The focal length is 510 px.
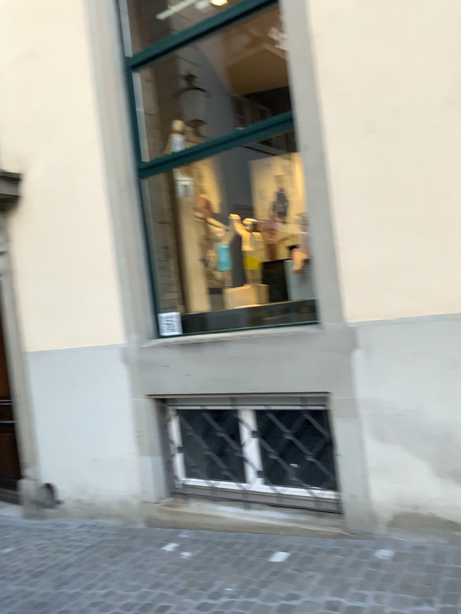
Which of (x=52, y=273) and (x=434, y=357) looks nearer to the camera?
(x=434, y=357)

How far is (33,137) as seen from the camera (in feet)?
15.1

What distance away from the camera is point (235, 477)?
12.2 ft

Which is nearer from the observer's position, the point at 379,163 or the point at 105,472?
the point at 379,163

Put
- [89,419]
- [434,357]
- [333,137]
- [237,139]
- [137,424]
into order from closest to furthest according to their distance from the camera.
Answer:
[434,357], [333,137], [237,139], [137,424], [89,419]

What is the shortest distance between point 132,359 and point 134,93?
6.93 feet

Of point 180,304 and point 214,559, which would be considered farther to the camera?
point 180,304

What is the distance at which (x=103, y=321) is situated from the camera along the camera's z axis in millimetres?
4242

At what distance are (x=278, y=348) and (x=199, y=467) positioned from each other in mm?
1294

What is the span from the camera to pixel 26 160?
4.69m

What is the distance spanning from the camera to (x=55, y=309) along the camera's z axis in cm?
458

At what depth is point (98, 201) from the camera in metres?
4.22

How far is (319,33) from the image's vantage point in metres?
3.08

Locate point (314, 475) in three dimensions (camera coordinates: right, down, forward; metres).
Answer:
(0.55, 1.14, 3.34)

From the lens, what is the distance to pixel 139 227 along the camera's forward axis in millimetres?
3994

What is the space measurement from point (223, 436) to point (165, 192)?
2174mm

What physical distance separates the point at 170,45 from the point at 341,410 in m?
2.99

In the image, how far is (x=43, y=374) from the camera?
15.5 feet

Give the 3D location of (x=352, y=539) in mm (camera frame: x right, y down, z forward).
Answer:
(736, 1428, 3057)

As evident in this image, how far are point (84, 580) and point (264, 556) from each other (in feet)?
3.79

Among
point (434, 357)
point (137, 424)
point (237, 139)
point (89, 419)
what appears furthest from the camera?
point (89, 419)

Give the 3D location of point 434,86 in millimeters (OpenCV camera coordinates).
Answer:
(1086, -1134, 2715)

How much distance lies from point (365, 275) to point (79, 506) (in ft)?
10.6
